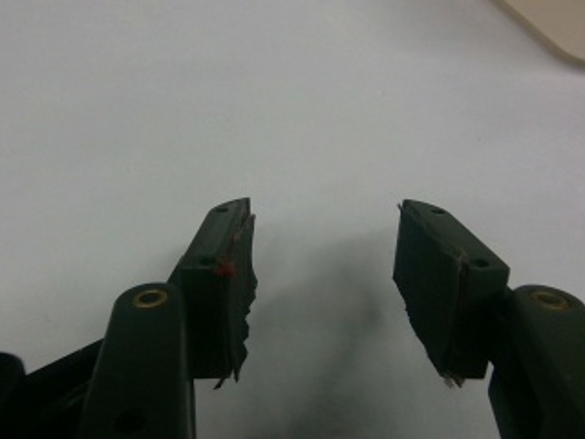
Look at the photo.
- Looking at this photo, what's the depth of point <439, 282>?
- 8 cm.
- How far is point <571, 66> from me, looking through this camera?
- 19 cm.
- Give the depth of point <92, 220> relative to the camera.
- 14 cm.
- What's the distance to point <134, 313> from the camera position?
- 7 cm.
- Check: point <558, 258> nearer than 20 cm to camera?
- Yes.
- Which is the more faraway one, point <282, 176> or point <46, 300>?
- Point <282, 176>.
